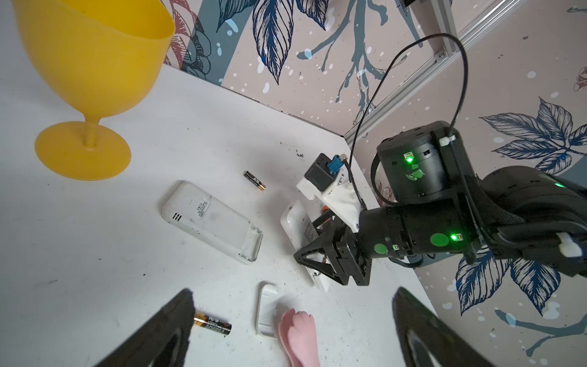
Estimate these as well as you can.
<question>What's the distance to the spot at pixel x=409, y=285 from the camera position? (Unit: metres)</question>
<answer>0.557m.</answer>
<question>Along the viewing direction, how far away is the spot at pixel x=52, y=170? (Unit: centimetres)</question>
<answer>20.1cm.</answer>
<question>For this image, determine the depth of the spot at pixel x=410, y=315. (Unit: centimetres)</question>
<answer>8.0cm.</answer>
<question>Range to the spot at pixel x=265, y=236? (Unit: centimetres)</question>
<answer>33.0cm.</answer>
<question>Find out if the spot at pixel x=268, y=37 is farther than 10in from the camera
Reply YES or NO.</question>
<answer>YES.</answer>
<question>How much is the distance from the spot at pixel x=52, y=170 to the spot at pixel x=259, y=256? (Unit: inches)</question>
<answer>9.5in.</answer>
